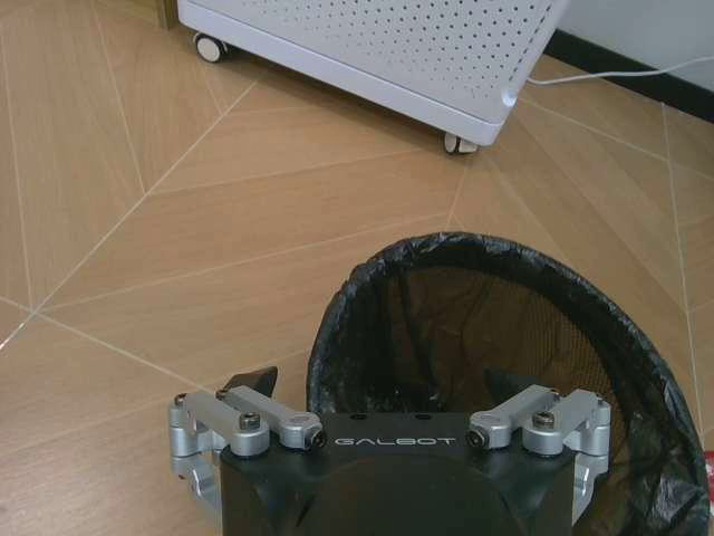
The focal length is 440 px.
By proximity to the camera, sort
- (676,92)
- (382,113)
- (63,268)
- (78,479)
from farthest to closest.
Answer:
(676,92), (382,113), (63,268), (78,479)

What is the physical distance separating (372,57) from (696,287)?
641 mm

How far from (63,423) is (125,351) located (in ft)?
0.288

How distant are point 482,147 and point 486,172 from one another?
0.207 ft

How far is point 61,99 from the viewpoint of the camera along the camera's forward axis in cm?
65.0

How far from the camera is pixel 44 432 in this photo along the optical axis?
1.399 feet

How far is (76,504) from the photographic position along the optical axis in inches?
15.85

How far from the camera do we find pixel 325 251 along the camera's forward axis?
60.1cm

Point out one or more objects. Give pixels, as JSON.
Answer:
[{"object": "trash bin", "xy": [501, 335]}]

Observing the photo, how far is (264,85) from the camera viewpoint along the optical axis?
0.760 m

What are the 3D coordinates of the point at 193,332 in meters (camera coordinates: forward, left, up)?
(0.506, 0.189, -0.065)

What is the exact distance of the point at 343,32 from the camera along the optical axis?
25.08 inches

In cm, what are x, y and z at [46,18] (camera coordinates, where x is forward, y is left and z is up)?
(73.6, 52.4, 43.4)

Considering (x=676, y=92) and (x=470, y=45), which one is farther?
(x=676, y=92)

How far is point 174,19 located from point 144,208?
16.48 inches

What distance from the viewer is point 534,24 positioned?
0.547m

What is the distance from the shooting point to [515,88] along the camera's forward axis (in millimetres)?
624

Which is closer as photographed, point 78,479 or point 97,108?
point 78,479
